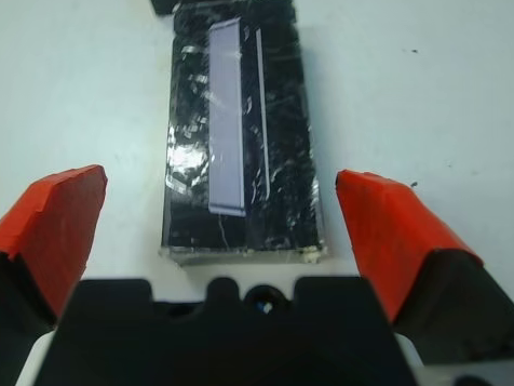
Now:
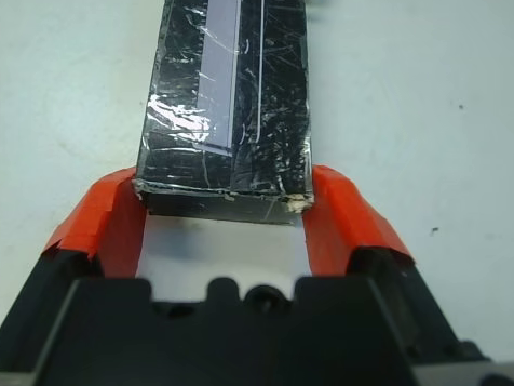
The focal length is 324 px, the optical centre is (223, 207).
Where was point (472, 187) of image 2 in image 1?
[446, 127]
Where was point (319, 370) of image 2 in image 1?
on the gripper
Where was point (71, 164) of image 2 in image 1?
hidden
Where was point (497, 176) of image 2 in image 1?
[471, 106]
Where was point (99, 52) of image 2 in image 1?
[73, 120]
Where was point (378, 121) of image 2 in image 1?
[335, 93]
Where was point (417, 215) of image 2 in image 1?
[393, 173]
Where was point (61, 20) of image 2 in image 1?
[34, 103]
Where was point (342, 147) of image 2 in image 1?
hidden
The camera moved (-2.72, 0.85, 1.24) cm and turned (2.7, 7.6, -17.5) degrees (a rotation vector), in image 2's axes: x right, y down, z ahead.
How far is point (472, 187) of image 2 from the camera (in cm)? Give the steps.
In image 1: (446, 127)
Lens distortion: small
With the camera's turn undone = (446, 127) rotated by (-2.7, -7.6, 17.5) degrees = (397, 207)
Parallax in x = 397 - 472 = -75 px
Pixels from centre = 397 - 223 = 174 px
Depth = (focal length · move right - pixels from centre · move ahead) / parallax = (324 · (-2.72) - 174 · 1.24) / (-75) = (-881.28 - 215.76) / (-75) = -1097.04 / (-75) = 14.6 cm
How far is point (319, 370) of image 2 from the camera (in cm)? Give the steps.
In image 1: it moves with the camera, so can't triangulate
Depth by eye ≈ 4.6 cm
